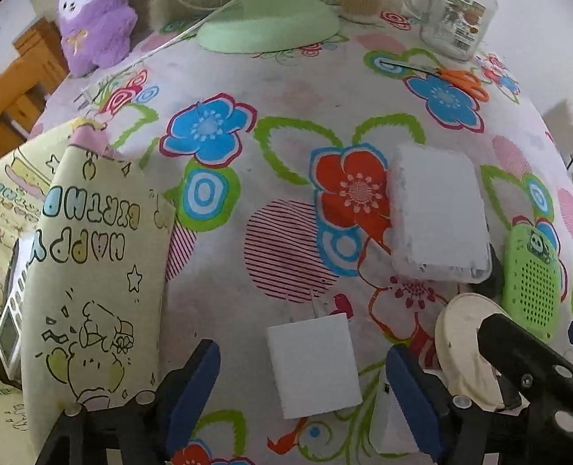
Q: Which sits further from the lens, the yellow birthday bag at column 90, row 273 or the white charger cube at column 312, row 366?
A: The white charger cube
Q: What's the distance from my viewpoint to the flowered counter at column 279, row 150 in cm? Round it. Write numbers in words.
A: Eighteen centimetres
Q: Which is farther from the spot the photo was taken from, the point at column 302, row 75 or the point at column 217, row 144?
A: The point at column 302, row 75
